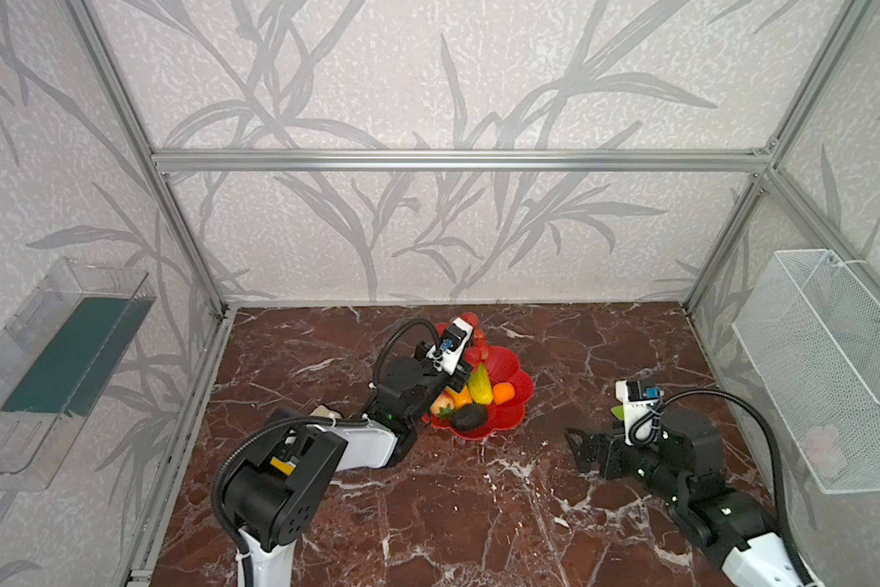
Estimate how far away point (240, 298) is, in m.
1.263
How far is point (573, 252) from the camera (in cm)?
117.8
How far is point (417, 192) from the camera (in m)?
1.045
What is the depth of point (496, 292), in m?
1.262
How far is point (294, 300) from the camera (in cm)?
127.1
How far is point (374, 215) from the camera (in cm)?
108.4
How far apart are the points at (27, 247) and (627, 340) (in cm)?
114.4
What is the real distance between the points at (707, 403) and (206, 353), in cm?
114.7
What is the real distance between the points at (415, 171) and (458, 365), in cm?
43.7
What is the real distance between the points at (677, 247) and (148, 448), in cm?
123.2
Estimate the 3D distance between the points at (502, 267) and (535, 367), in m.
0.262
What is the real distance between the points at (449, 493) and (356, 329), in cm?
46.4
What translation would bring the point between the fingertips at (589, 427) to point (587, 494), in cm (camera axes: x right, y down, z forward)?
3.6, 14.5, 12.4
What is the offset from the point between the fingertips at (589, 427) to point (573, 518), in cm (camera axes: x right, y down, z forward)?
0.1, 17.9, 9.4
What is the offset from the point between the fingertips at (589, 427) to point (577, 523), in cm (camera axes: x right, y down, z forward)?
0.8, 18.8, 9.2
